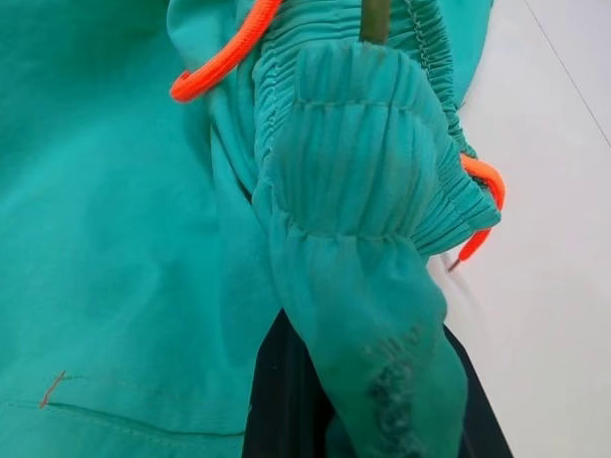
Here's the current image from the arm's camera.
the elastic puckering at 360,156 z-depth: 5.8 cm
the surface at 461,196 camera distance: 8.5 cm
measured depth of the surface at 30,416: 8.9 cm
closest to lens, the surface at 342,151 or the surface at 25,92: the surface at 342,151
